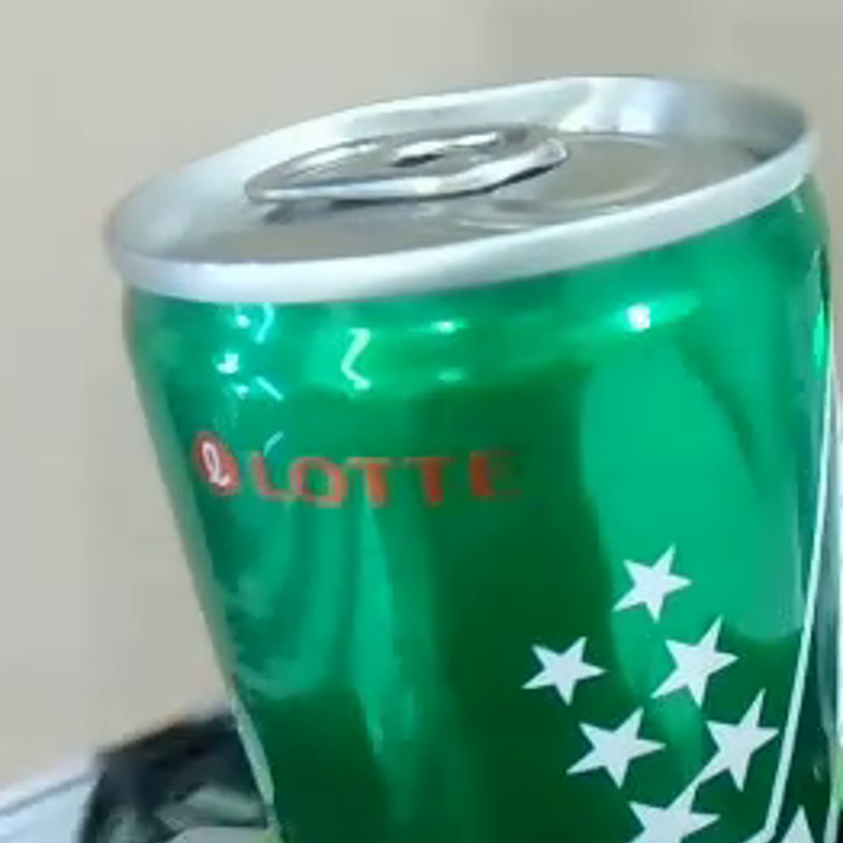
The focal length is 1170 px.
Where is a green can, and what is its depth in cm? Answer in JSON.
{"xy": [484, 349], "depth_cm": 7.9}
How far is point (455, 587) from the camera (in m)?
0.085
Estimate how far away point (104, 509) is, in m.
0.371
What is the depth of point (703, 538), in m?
0.087
